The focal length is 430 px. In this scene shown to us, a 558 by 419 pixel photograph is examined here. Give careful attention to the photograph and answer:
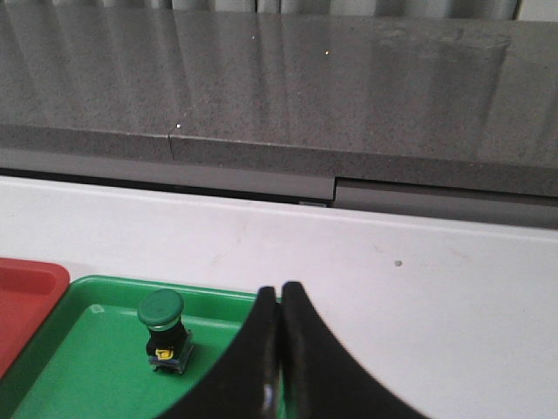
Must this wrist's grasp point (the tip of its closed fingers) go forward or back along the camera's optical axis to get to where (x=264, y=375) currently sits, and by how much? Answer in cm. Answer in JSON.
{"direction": "back", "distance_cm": 4.4}

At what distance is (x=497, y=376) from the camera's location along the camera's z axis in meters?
0.40

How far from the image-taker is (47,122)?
604mm

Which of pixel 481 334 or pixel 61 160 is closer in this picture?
pixel 481 334

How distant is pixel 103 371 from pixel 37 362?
0.06 m

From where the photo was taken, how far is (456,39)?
0.86 m

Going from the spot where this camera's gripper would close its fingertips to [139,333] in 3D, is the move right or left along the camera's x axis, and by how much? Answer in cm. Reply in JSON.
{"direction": "left", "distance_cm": 14.2}

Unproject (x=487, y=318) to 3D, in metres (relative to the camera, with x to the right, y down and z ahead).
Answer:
(0.221, 0.124, 0.452)

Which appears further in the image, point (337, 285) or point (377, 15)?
point (377, 15)

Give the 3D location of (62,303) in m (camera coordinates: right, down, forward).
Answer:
(-0.217, 0.105, 0.440)

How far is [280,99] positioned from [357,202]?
0.20 m

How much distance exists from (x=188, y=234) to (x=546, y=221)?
466 millimetres

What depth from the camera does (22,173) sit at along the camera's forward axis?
676 mm

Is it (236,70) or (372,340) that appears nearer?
(372,340)

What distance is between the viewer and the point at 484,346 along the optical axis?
1.392 feet

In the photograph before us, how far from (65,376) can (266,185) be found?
1.084ft

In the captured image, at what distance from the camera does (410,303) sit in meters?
0.47

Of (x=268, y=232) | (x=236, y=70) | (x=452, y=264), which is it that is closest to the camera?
(x=452, y=264)

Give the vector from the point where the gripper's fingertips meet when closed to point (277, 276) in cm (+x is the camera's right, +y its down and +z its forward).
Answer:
(-0.1, 5.7, 38.3)

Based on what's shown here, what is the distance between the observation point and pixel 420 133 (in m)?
0.57

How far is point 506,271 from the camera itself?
0.50 metres

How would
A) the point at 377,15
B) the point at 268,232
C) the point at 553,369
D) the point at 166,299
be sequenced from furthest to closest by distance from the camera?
the point at 377,15 > the point at 268,232 > the point at 553,369 > the point at 166,299

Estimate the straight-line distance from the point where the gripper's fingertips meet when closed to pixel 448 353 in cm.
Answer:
36.4

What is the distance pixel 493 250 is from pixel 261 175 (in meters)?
0.31

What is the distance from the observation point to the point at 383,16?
983 mm

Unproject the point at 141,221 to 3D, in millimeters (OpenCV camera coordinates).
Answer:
(-183, 30, 585)

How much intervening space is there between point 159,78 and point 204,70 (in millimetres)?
78
